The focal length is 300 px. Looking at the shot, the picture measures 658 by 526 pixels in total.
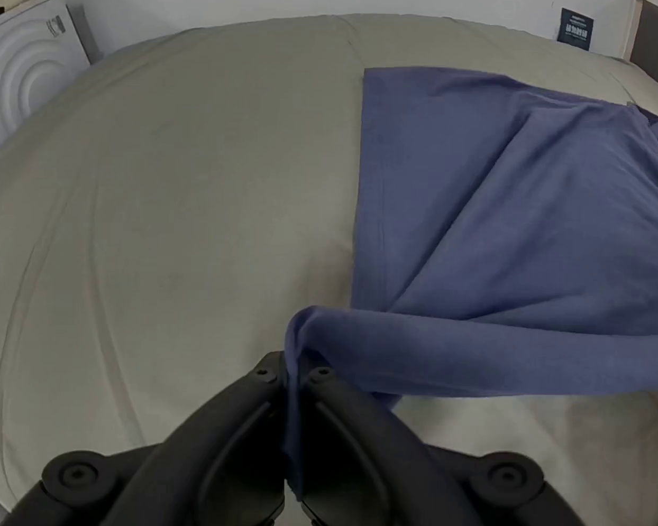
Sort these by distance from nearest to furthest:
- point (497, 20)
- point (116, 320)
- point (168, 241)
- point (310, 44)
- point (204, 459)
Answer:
point (204, 459) < point (116, 320) < point (168, 241) < point (310, 44) < point (497, 20)

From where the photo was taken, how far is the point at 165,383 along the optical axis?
0.548 ft

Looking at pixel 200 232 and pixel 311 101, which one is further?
pixel 311 101

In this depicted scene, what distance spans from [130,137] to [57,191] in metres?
0.127

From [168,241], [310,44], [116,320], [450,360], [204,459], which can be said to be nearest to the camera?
[204,459]

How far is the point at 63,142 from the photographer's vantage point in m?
0.343

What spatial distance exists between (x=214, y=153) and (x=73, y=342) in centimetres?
23.1

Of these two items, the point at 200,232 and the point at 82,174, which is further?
the point at 82,174

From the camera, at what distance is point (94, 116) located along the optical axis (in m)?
0.381

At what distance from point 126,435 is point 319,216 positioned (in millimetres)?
215

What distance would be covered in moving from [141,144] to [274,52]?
0.327 metres

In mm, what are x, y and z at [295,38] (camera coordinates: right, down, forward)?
(-60, -477, 517)

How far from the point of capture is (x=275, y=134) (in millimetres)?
302

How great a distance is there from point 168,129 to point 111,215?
15.0cm

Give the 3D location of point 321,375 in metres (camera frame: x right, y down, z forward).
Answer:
(-0.002, 0.035, 0.092)

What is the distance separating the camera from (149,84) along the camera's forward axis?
42.9cm

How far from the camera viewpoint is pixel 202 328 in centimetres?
18.8

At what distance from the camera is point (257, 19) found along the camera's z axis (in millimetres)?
765

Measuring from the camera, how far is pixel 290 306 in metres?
0.196

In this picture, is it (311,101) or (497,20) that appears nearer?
(311,101)

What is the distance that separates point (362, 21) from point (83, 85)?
75.7cm

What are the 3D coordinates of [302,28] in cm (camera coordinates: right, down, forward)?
(-4.8, -55.7, 56.9)

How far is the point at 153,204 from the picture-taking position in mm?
251
